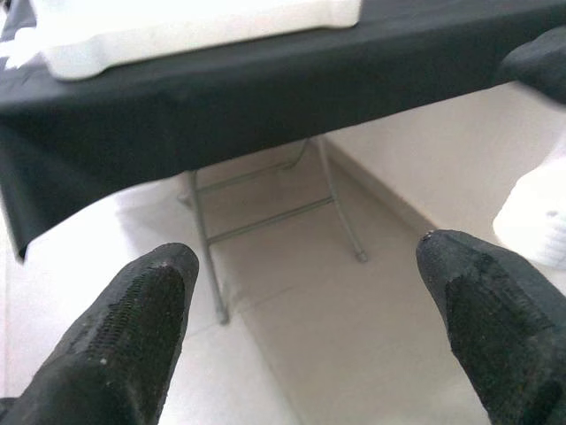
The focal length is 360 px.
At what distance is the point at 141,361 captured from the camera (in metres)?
0.067

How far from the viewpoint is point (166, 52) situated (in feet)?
1.286

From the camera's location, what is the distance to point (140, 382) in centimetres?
6.6

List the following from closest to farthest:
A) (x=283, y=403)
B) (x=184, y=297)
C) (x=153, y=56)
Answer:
(x=184, y=297), (x=153, y=56), (x=283, y=403)

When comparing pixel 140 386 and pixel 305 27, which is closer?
pixel 140 386

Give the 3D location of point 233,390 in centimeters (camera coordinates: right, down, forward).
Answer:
(-11.9, 41.6, 84.2)

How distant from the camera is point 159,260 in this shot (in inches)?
3.33

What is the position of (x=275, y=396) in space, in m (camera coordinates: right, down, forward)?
(-0.022, 0.425, 0.833)

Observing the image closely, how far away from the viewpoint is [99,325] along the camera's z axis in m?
0.064

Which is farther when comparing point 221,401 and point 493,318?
point 221,401

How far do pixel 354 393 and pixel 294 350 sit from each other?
171 millimetres

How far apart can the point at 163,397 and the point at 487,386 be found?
0.066m

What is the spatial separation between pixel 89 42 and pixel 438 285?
15.72 inches

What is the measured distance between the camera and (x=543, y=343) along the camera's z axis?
5.9 cm

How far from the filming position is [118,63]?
37.7cm

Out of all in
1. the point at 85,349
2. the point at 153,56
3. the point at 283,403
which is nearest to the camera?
the point at 85,349

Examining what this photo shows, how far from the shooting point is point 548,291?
65 mm

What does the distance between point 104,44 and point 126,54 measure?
21mm

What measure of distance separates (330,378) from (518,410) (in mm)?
876

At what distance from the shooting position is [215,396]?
0.833 metres

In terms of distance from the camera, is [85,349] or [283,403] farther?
[283,403]

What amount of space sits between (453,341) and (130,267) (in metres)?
0.076

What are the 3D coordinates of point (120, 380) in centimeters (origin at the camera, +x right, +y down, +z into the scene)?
(-2.7, 2.8, 6.0)
